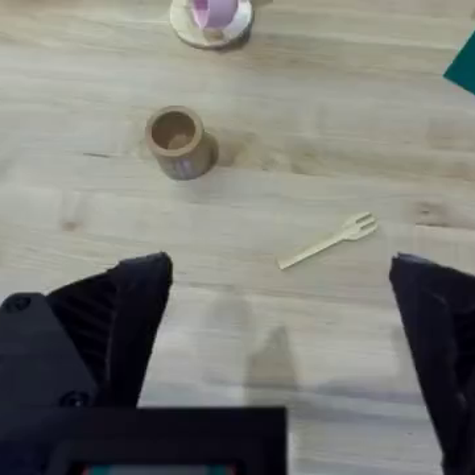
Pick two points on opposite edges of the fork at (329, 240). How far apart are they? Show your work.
True size ~ 11.3 cm
Edges: (278, 266), (375, 218)
Size in pixels = sqrt((375 - 278)**2 + (266 - 218)**2) = 108 px
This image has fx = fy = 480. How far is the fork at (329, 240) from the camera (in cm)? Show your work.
Distance = focal length * true size / size in pixels = 480 * 11.3 / 108 = 50.2 cm
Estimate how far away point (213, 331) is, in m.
0.47
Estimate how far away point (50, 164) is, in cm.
53.1
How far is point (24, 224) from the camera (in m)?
0.51
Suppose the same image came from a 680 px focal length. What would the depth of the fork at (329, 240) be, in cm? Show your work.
Distance = focal length * true size / size in pixels = 680 * 11.3 / 108 = 71.1 cm
